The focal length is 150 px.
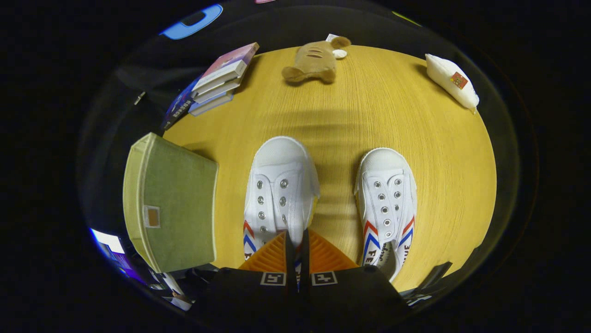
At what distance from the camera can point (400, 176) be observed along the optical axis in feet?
0.518

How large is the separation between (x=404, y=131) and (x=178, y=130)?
661 millimetres

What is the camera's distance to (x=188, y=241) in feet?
0.663

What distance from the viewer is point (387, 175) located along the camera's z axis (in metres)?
0.163

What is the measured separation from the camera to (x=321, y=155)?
24.8 cm

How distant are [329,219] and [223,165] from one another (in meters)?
0.251

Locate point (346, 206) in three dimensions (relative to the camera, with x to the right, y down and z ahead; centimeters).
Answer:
(7.2, 6.0, 21.8)

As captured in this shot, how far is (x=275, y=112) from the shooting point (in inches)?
11.82

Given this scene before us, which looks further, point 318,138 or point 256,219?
point 318,138

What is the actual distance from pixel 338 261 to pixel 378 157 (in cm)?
14.5

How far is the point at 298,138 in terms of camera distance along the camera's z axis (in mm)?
269

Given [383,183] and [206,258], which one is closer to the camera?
[383,183]

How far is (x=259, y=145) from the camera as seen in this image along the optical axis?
29.0 centimetres

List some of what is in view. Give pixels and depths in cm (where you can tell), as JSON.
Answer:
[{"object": "green fabric storage box", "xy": [171, 203]}, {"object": "round yellow wooden table", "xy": [415, 138], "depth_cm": 20.3}]

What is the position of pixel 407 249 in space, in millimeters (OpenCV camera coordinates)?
(134, 110, 130)

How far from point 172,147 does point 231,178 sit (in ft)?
0.466

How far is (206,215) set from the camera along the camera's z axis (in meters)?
0.265

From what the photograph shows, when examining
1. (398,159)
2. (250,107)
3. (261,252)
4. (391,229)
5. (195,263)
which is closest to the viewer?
(261,252)
